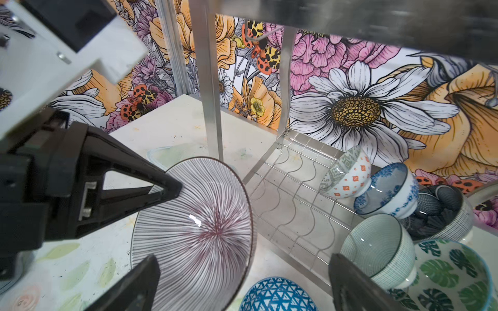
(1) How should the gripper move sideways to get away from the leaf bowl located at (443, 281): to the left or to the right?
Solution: left
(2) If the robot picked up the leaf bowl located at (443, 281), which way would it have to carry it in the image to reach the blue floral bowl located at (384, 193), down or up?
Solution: up
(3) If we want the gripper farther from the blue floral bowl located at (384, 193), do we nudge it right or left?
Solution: left
